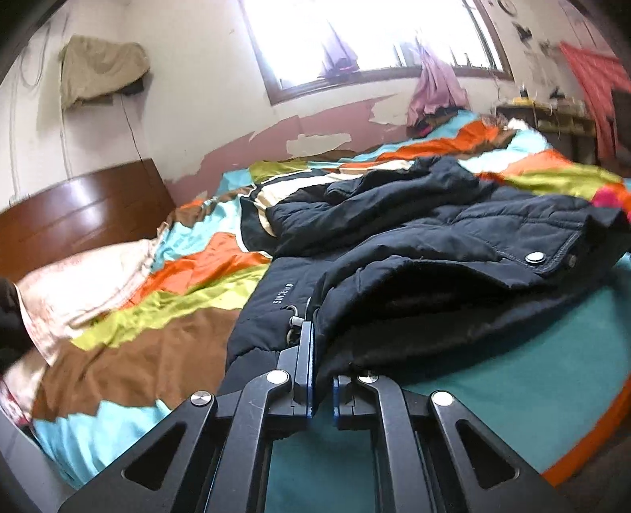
**Question:** In this picture, how far from the camera is the point at (298, 201)? Give it in cm. No need to be exact. Format: JSON
**Answer:** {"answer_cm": 61}

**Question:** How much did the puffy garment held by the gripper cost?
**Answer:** The photo doesn't show a price, so I can't tell.

**Question:** In terms of distance from the camera, does the point at (318, 227) exceed the point at (293, 353)? Format: JSON
**Answer:** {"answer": true}

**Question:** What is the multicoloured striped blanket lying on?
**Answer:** The striped blanket is lying on the bed.

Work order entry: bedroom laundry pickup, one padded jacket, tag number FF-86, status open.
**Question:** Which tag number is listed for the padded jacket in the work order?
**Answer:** FF-86

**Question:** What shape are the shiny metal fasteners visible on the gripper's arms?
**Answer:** The shiny metal fasteners are round.

**Question:** What's the z-distance of the dark jacket at pixel (435, 244) from the camera? Give it in cm. No need to be exact. Format: JSON
**Answer:** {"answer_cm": 13}

**Question:** Are the camera and the point at (133, 279) separated by more than 96 centimeters? Format: JSON
**Answer:** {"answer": false}

